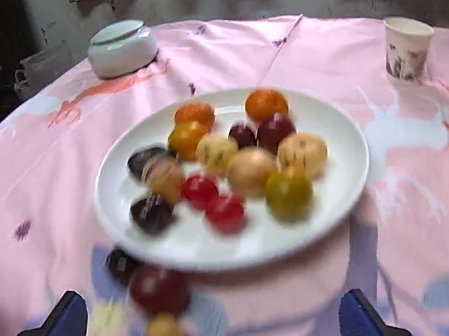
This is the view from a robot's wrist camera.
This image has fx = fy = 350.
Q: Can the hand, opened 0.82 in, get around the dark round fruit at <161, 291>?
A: Nope.
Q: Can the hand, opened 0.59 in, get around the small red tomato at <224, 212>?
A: Nope.
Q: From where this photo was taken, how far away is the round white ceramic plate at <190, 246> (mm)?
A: 279 mm.
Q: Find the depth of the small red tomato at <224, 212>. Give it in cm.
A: 26.6 cm.
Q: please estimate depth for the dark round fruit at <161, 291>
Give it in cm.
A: 22.2 cm.
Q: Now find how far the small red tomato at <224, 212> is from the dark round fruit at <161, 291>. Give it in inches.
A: 3.1 in.
